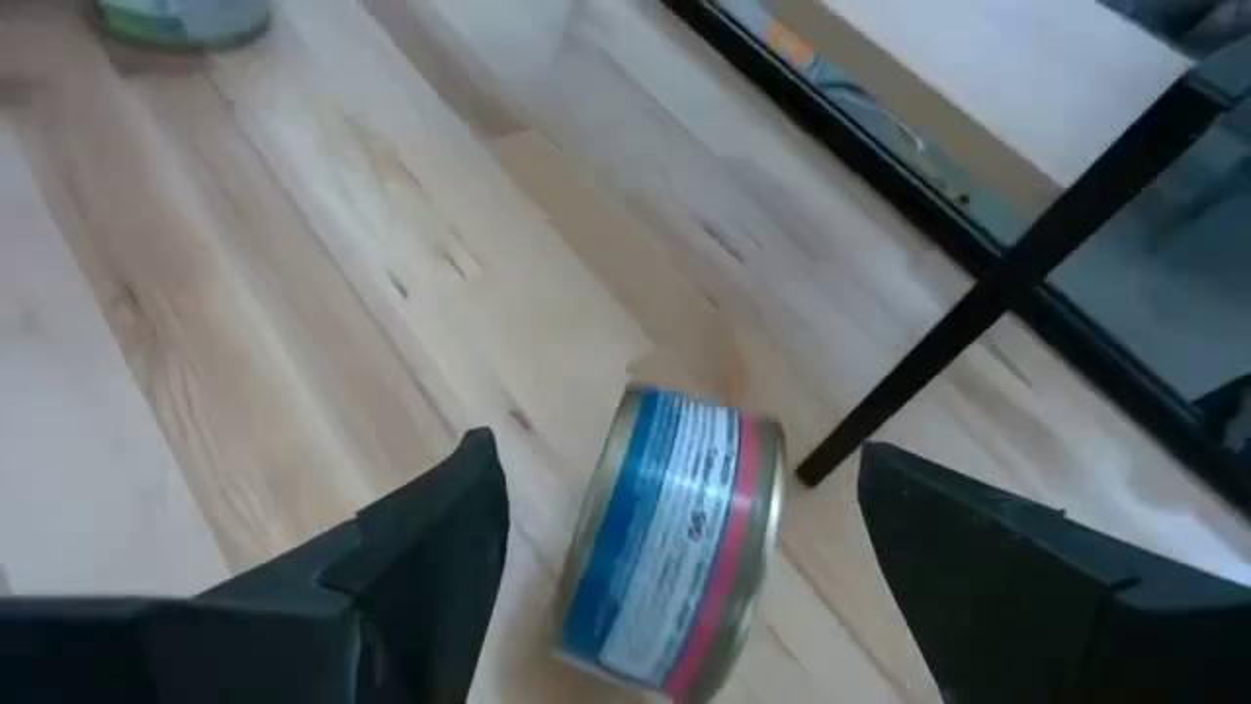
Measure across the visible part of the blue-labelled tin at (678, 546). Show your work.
Real size ≈ 4.4 cm
Edges: (579, 518), (765, 572)
Size in pixels = √((765 - 579)² + (572 - 518)²) = 194 px
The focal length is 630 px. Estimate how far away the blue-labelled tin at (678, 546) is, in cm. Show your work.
Depth = focal length · real size / size in pixels = 630 · 4.4 / 194 = 14.3 cm
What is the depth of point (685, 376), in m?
0.278
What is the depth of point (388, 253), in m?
0.268
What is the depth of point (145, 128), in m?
0.269
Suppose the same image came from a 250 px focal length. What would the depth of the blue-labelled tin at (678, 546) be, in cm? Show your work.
Depth = focal length · real size / size in pixels = 250 · 4.4 / 194 = 5.7 cm
